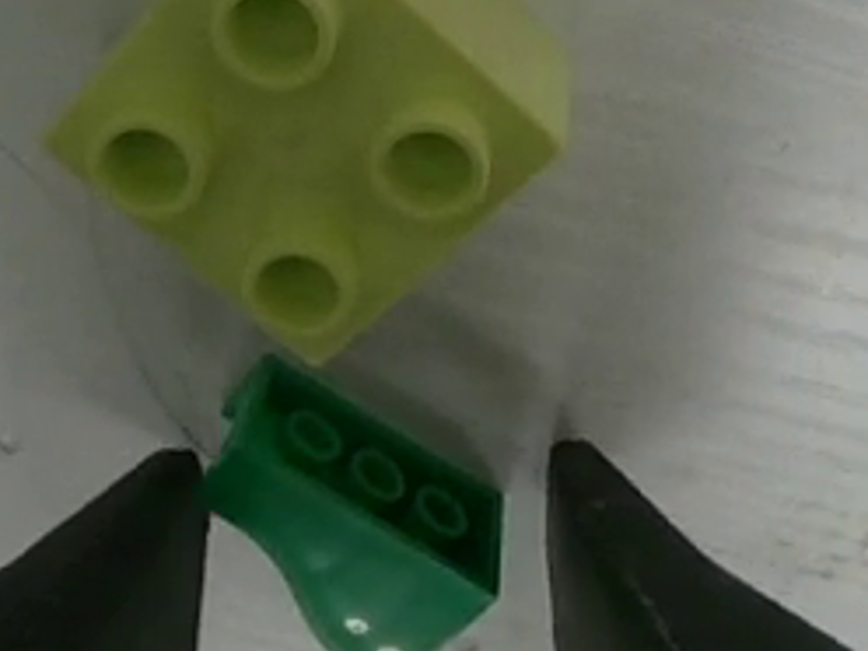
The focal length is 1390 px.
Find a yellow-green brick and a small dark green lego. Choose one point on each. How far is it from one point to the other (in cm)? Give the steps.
Yellow-green brick: at (334, 96), depth ~ 10.8 cm
Small dark green lego: at (383, 533), depth ~ 13.6 cm
Gap across the image ~ 3.9 cm
Depth gap = 13.6 - 10.8 = 2.8 cm
Straight-line distance = sqrt(gap across the image**2 + depth gap**2) = sqrt(3.9**2 + 2.8**2) = 4.8 cm
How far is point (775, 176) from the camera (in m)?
0.130
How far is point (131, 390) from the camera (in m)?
0.150
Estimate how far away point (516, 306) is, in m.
0.140
